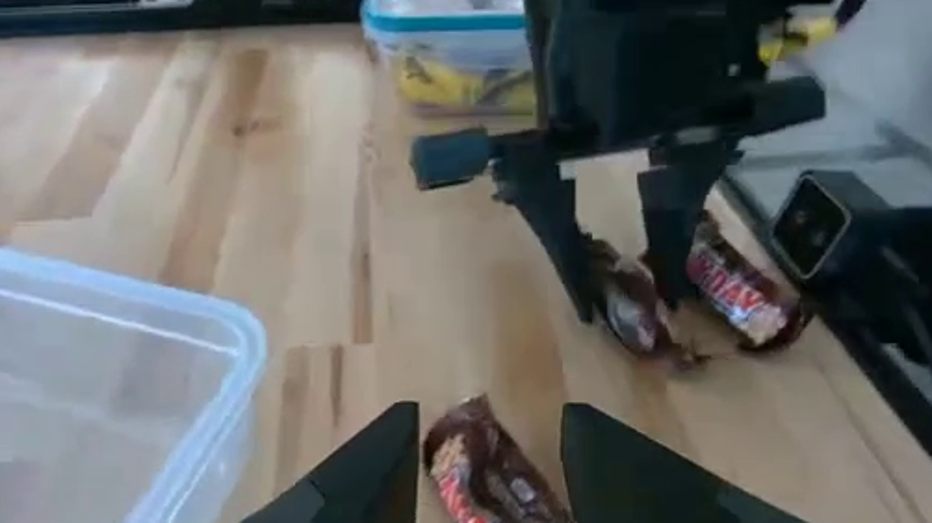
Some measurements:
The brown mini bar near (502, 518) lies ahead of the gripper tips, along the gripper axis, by 7.6 cm.
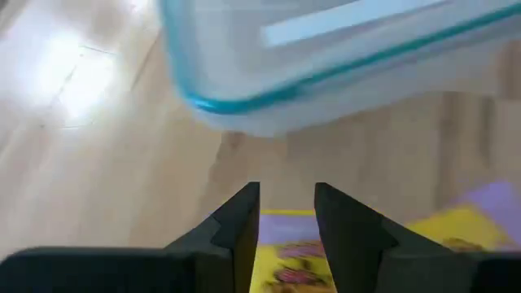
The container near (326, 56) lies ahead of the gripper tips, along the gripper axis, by 10.9 cm.
